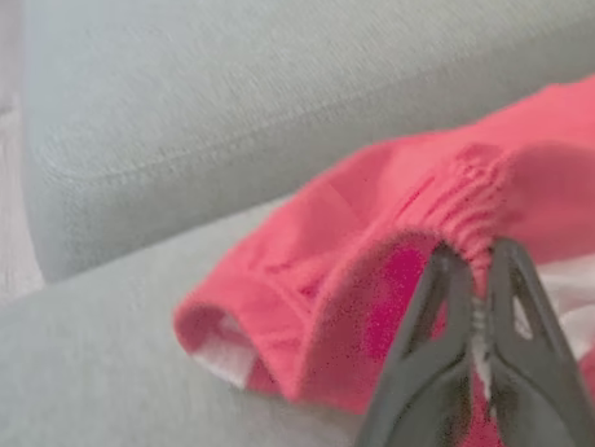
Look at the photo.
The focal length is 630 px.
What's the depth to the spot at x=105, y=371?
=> 26 cm.
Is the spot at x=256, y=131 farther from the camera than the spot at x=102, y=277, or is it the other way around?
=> the spot at x=256, y=131
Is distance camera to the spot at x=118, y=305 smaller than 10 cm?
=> No
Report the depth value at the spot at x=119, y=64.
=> It's roughly 53 cm from the lens.
